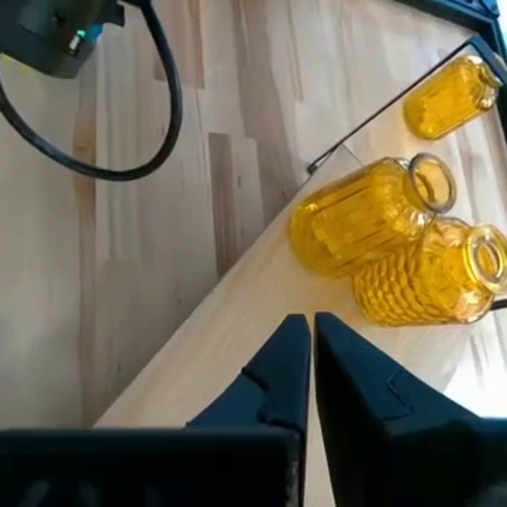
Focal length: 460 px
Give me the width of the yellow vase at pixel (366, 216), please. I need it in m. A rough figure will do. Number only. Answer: 0.05
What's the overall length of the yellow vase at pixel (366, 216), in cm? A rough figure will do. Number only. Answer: 12
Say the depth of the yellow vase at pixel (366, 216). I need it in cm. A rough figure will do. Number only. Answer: 27
